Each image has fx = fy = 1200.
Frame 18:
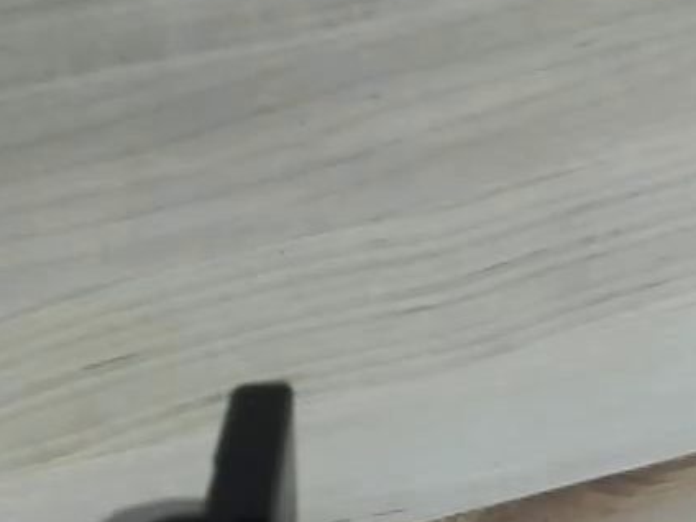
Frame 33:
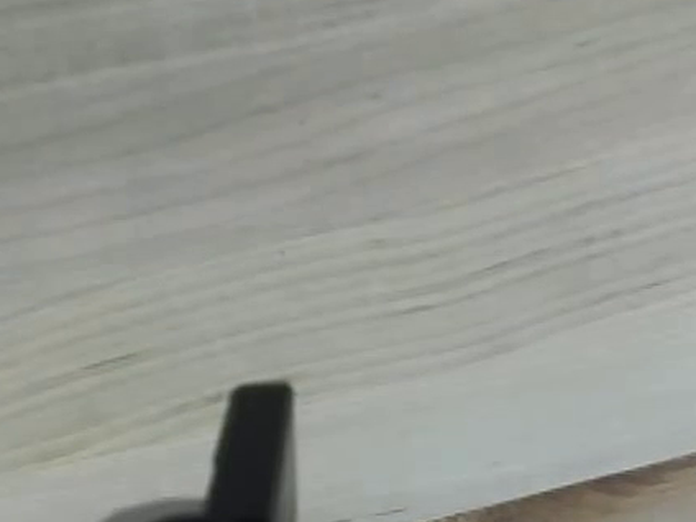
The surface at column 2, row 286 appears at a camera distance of 0.281m.
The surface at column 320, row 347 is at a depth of 0.293m.
